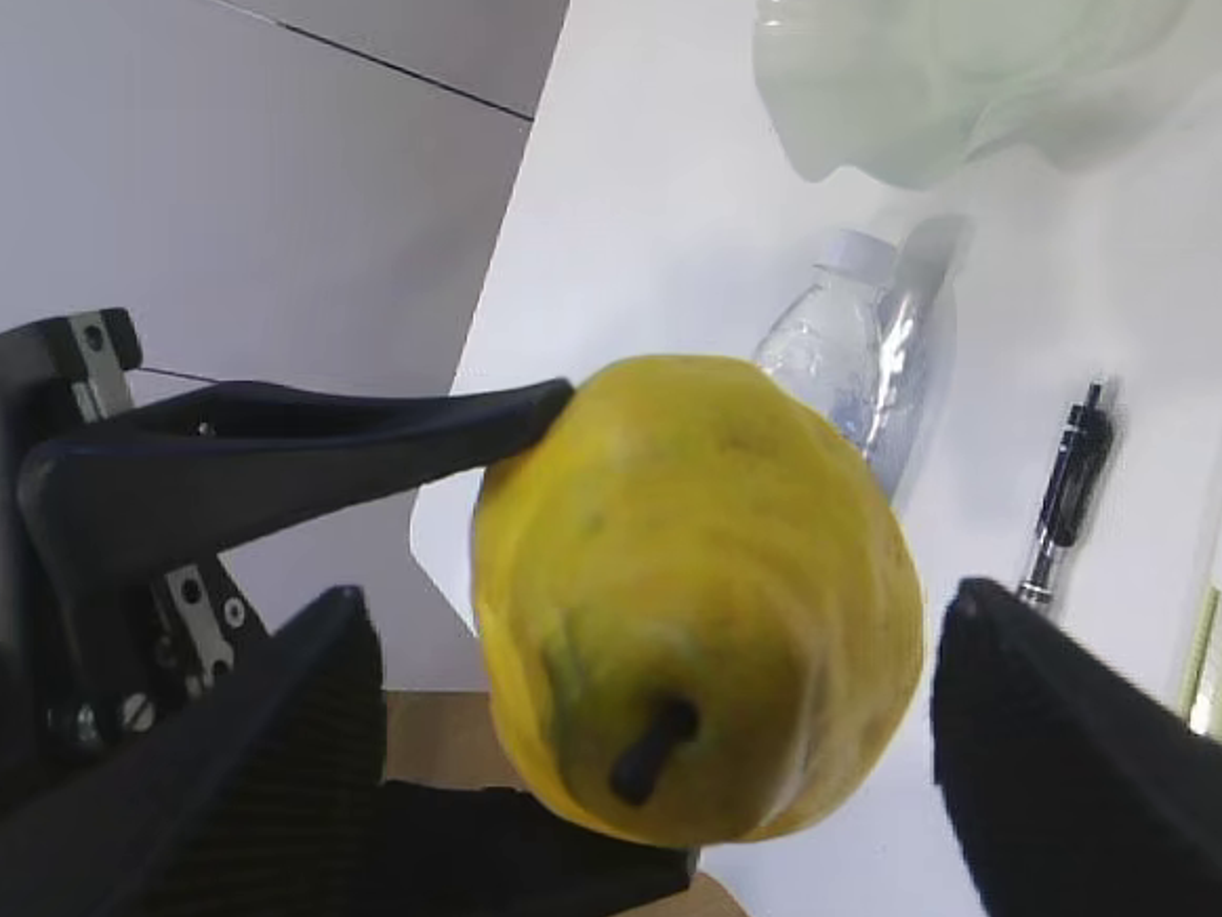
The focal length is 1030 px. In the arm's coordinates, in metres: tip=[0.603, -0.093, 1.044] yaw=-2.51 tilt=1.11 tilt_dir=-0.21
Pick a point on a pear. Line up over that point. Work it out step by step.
Pear: at (699, 585)
Spot straight below the gripper: (650, 613)
Error right in the image ~ 0.008 m
Error up in the image ~ 0.003 m
Image right, in the arm's axes = (cos(yaw), sin(yaw)) = (cos(-2.51), sin(-2.51)) = (-0.807, -0.590)
Image up, in the arm's axes = (-sin(yaw), cos(yaw)) = (0.590, -0.807)
Move = error right * image right + error up * image up = 0.008 * (-0.807, -0.590) + 0.003 * (0.590, -0.807) = (-0.005, -0.007) m
Target = tip + move = (0.603, -0.093) + (-0.005, -0.007) = (0.598, -0.100) m
Length of the move = sqrt((-0.005)**2 + (-0.007)**2) = 0.009 m
Lined up before the move (within 0.02 m)? 0.009 < 0.02, so yes
